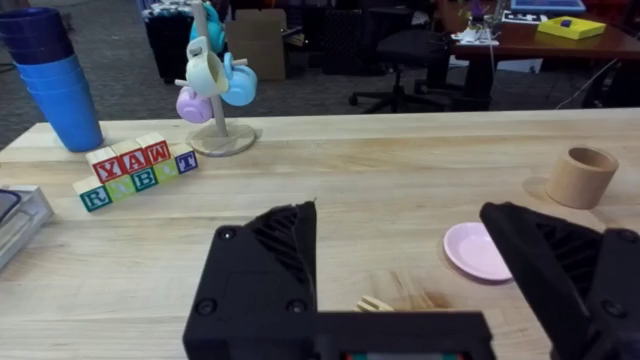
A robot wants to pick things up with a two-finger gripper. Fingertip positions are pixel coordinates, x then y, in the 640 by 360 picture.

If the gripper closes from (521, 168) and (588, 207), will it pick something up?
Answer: No

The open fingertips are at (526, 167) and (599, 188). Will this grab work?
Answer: No

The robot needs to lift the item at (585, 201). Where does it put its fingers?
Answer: [[544, 166], [617, 190]]

